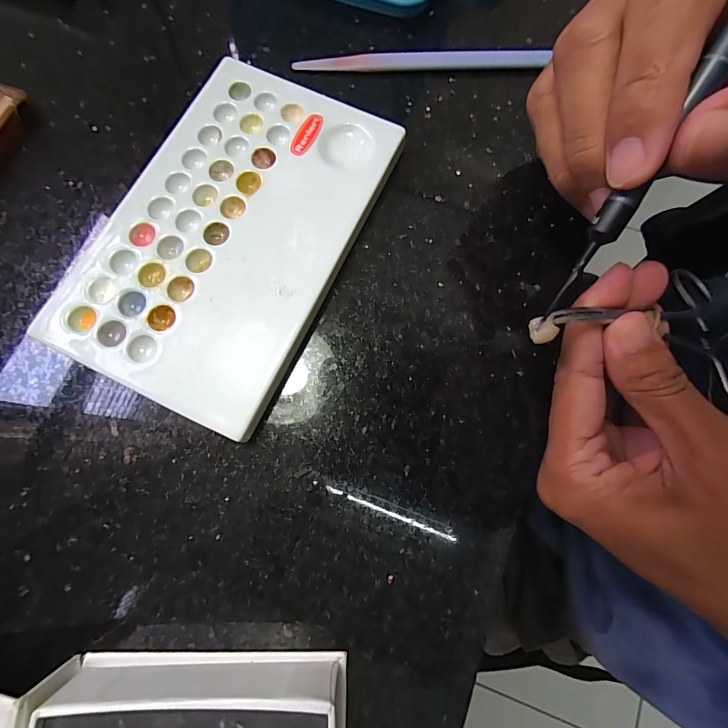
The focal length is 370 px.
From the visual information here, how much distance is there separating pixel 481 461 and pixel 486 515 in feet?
0.07

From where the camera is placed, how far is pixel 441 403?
0.493 feet

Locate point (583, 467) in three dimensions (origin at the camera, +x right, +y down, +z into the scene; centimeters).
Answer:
(7.8, 3.7, 13.0)

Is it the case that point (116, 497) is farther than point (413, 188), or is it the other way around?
point (413, 188)

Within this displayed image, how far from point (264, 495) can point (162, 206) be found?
0.13 meters

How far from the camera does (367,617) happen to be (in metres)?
0.13

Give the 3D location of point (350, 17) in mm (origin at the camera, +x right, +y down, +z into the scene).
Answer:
(-8, -190, 202)

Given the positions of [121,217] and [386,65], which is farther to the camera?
[386,65]

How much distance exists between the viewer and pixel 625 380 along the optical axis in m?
0.13

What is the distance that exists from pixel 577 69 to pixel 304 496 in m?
0.16

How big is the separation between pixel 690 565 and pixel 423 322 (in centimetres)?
11.9

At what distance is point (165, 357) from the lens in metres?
0.14

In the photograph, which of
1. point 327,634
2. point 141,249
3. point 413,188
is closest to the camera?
point 327,634

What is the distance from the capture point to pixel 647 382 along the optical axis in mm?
127

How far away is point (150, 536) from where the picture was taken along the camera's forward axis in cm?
13.5

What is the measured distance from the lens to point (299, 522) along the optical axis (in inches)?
5.45

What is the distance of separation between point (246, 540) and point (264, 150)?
16.3 cm

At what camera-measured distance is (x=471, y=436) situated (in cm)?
14.7

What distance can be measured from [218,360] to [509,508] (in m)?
0.12

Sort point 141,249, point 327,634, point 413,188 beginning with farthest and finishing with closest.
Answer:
point 413,188
point 141,249
point 327,634

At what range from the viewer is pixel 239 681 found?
0.375 feet

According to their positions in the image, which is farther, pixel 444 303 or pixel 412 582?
pixel 444 303

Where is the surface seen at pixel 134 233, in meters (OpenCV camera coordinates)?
(-0.096, -0.054, 0.153)
